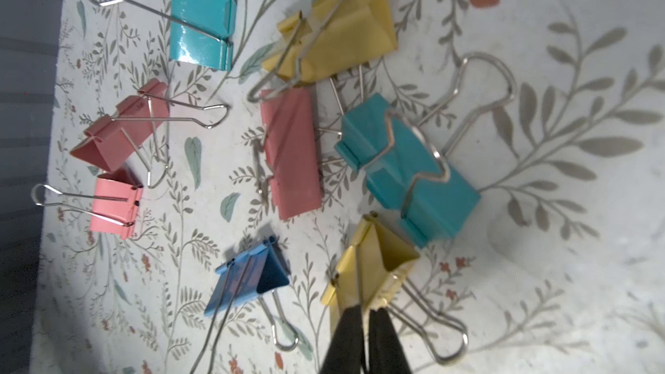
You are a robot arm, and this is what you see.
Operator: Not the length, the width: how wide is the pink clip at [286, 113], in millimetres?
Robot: ~21 mm
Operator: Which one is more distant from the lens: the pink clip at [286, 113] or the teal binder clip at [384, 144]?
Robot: the pink clip
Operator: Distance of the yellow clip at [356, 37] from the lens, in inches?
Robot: ~3.9 in
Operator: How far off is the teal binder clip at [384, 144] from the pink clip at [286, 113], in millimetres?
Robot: ~47 mm
